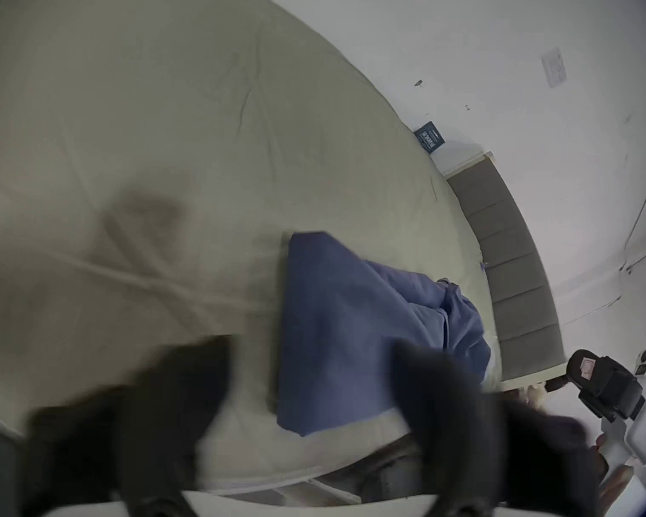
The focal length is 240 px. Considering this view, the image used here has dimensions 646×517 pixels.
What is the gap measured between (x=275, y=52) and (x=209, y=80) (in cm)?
21.5

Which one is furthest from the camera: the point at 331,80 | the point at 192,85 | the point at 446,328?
the point at 331,80

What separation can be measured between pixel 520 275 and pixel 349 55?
1.184 m

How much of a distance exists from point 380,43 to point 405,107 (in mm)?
355

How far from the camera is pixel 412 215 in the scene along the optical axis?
0.460 meters

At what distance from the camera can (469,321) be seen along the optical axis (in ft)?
0.974

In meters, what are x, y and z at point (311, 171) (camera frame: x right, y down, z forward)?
(-0.012, -0.093, 0.246)

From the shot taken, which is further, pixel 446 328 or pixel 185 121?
pixel 446 328

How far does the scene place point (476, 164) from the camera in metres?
1.145

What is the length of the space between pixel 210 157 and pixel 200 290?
9.9 cm

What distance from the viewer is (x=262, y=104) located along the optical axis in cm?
22.3

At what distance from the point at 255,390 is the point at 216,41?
37.2 centimetres

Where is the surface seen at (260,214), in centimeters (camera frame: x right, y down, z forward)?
(-4.7, -3.3, 17.6)

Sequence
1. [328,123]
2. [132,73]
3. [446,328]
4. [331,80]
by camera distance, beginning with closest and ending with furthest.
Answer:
1. [132,73]
2. [446,328]
3. [328,123]
4. [331,80]

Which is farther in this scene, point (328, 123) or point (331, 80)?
point (331, 80)

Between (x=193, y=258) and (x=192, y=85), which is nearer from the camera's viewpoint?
(x=193, y=258)

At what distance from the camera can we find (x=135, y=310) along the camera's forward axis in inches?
3.75

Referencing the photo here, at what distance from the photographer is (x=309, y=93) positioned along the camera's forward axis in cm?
32.3

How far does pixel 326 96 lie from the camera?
14.48 inches

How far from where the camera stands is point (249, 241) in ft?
0.530

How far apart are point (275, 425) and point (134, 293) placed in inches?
4.41

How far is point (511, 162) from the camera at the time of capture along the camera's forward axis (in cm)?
118.8

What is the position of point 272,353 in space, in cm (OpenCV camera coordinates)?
(-3.2, 6.1, 14.6)
